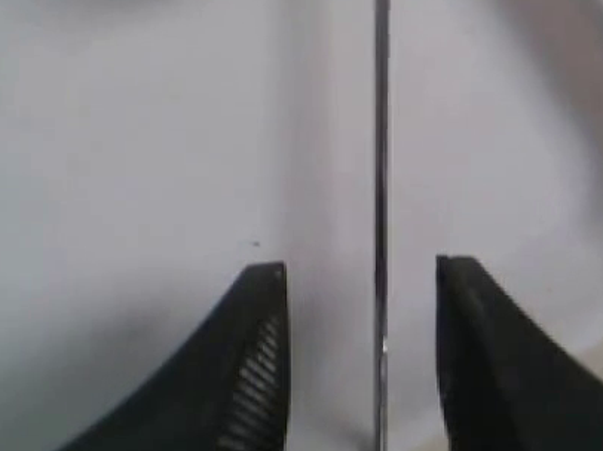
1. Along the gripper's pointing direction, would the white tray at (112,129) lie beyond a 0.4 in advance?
Yes
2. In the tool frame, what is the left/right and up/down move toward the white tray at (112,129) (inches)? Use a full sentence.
In gripper coordinates, pointing the fingers straight at the white tray at (112,129) calls for a shift of 1.7 in to the left and 0.9 in up.
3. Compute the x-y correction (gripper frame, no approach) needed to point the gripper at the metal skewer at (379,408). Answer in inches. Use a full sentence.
The in-plane displacement from the gripper axis to the metal skewer at (379,408) amounts to 0.2 in to the right and 1.3 in down.
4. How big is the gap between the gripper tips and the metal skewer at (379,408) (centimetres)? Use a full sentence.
The gap between the jaw tips and the metal skewer at (379,408) is about 3.8 cm.
